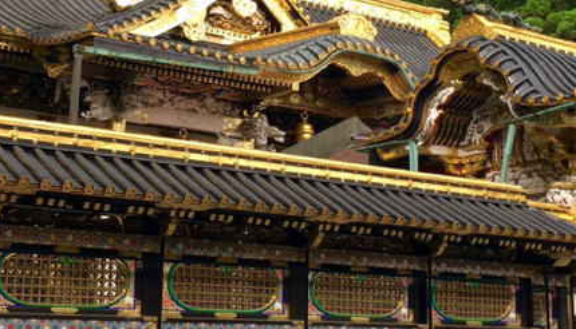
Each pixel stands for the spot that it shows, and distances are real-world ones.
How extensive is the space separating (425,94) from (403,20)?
1185 cm

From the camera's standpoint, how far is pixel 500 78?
17268 millimetres

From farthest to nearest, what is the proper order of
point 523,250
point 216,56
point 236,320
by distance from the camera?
1. point 216,56
2. point 523,250
3. point 236,320

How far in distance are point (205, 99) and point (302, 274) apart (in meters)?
7.94

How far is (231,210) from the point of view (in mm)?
11732

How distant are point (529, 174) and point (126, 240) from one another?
8.96m

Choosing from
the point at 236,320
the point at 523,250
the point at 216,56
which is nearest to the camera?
the point at 236,320

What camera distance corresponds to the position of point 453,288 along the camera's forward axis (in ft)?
48.0

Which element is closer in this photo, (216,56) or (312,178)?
(312,178)

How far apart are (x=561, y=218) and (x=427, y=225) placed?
3561 mm

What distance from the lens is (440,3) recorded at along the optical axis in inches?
1537

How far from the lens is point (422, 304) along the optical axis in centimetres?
1422

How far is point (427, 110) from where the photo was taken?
1855 cm

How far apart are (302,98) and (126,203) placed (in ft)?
35.6

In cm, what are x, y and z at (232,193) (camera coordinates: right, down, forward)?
(-67, 35, 1177)

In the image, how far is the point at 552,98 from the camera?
16178 millimetres

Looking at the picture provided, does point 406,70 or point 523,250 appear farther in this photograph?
point 406,70

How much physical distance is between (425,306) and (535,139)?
4.94 meters

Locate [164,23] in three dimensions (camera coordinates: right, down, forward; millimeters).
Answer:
(-2425, -2762, 19115)

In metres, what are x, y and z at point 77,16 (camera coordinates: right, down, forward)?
(-4.31, -3.02, 19.95)

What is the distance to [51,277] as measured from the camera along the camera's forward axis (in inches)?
447

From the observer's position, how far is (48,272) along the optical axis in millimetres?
11347

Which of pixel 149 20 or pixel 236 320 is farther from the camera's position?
pixel 149 20
